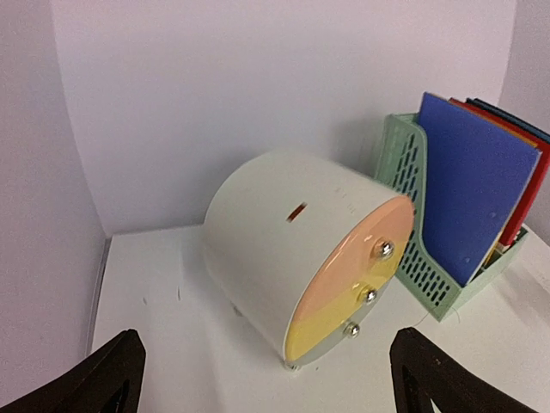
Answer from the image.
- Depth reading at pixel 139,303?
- 449 millimetres from the camera.
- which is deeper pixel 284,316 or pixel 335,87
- Pixel 335,87 is the more distant one.
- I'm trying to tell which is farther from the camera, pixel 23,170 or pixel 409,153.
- The more distant is pixel 409,153.
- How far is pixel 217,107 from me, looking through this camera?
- Maybe 529 millimetres.
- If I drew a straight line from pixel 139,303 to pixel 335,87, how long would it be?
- ~557 millimetres
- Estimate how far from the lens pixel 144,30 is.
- 413 millimetres from the camera.
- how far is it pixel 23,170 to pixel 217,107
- ~356 millimetres
